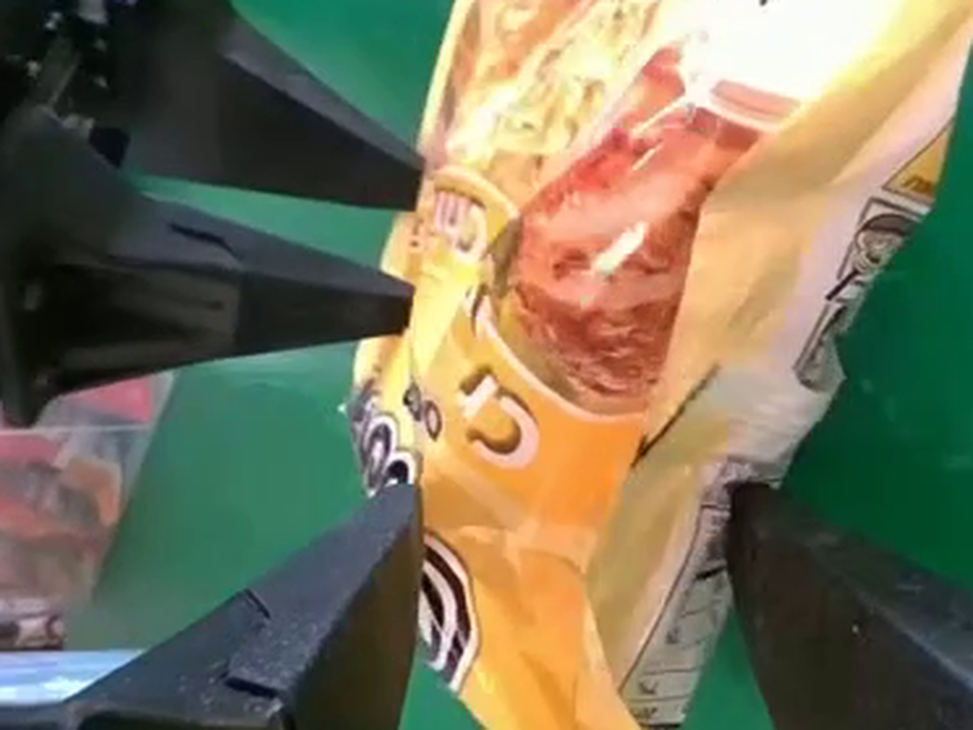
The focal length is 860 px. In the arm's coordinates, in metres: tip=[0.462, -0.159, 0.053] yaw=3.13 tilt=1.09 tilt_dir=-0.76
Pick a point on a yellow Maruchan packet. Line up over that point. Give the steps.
Yellow Maruchan packet: at (689, 111)
Going straight down, the gripper lands at: (597, 537)
Error right in the picture ≈ 0.026 m
Error up in the picture ≈ 0.044 m
Picture right, in the arm's axes = (cos(yaw), sin(yaw)) = (cos(3.13), sin(3.13)) = (-1.000, 0.012)
Picture up, in the arm's axes = (-sin(yaw), cos(yaw)) = (-0.012, -1.000)
Move = error right * picture right + error up * picture up = 0.026 * (-1.000, 0.012) + 0.044 * (-0.012, -1.000) = (-0.027, -0.044) m
Goal = tip + move = (0.462, -0.159) + (-0.027, -0.044) = (0.435, -0.203) m
Distance to move = sqrt((-0.027)^2 + (-0.044)^2) = 0.052 m
Lined up already (within 0.02 m)? 0.052 >= 0.02, so no
